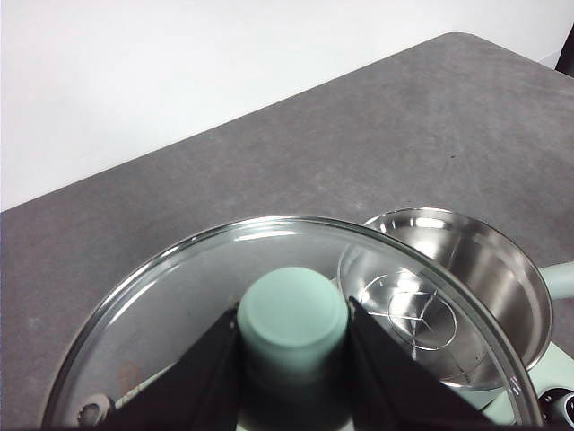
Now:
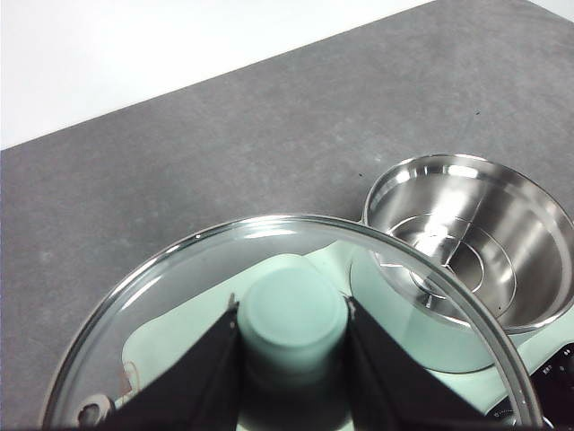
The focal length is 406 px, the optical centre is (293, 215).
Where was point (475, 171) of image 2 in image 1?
[441, 222]
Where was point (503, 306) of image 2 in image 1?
[479, 357]
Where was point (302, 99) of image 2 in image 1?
[284, 150]
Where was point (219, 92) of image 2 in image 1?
[203, 147]
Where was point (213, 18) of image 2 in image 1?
[195, 80]
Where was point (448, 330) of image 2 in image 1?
hidden
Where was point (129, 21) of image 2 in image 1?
[114, 88]
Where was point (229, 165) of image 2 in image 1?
[213, 220]
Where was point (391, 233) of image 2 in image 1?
[369, 286]
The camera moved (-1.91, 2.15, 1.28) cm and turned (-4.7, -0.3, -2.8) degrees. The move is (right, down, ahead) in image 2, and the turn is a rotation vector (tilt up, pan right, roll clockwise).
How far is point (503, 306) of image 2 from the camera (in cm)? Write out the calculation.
In image 1: (479, 357)
Lens distortion: small
With the camera's turn undone = (479, 357) rotated by (4.7, 0.3, 2.8) degrees = (471, 330)
Disparity in x = 471 - 503 = -32 px
Pixels from centre = 471 - 293 = 178 px
Depth = (focal length * move right - pixels from centre * move ahead) / disparity = (406 * (-1.91) - 178 * 1.28) / (-32) = (-775.46 - 227.84) / (-32) = -1003.3 / (-32) = 31.4 cm
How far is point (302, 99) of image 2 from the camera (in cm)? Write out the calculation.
In image 1: (284, 150)
Lens distortion: small
With the camera's turn undone = (284, 150) rotated by (4.7, 0.3, 2.8) degrees = (290, 115)
Disparity in y = 115 - 99 = 16 px
Pixels from centre = 115 - 215 = -100 px
Depth = (focal length * move down - pixels from centre * move ahead) / disparity = (406 * 2.15 - (-100) * 1.28) / 16 = (872.9 - (-128)) / 16 = 1000.9 / 16 = 62.6 cm
